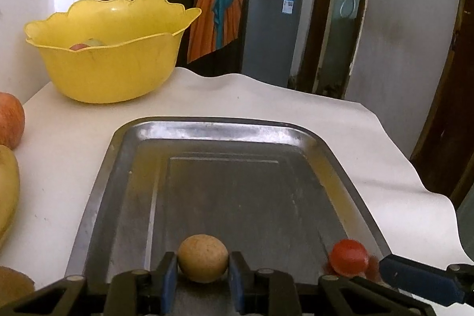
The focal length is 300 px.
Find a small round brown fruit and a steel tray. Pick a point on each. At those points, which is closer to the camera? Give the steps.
Small round brown fruit: at (202, 257), depth ≈ 14.3 cm
Steel tray: at (239, 138), depth ≈ 28.8 cm
Comparison: 14.3 < 28.8
Closer to the camera: small round brown fruit
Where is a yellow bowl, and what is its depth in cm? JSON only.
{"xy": [107, 58], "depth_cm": 26.1}
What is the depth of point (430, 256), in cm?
18.5
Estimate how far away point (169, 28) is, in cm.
36.2
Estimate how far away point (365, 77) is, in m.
1.22
